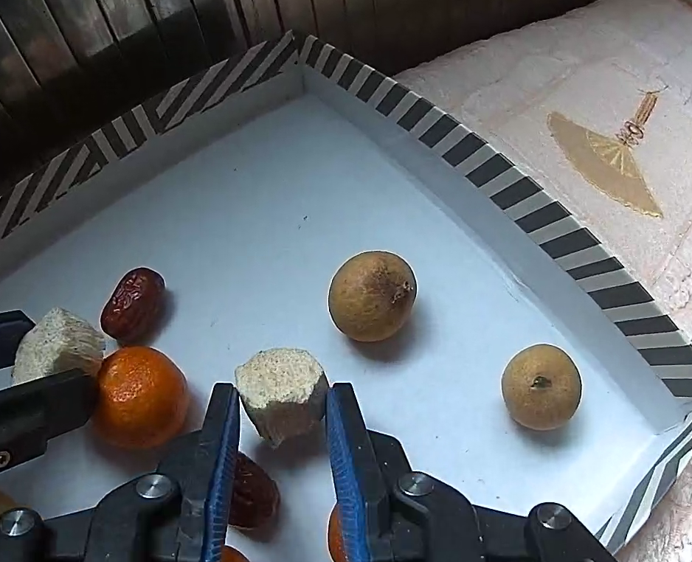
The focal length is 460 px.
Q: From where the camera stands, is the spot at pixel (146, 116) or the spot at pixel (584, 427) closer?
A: spot at pixel (584, 427)
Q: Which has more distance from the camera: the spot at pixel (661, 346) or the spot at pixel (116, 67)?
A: spot at pixel (116, 67)
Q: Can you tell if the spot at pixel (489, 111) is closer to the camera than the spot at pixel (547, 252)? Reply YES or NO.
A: NO
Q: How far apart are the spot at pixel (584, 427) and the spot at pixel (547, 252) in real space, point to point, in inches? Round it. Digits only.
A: 2
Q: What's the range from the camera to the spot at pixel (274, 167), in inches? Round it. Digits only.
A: 7
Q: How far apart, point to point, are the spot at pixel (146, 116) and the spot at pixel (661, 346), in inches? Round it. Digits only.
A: 8
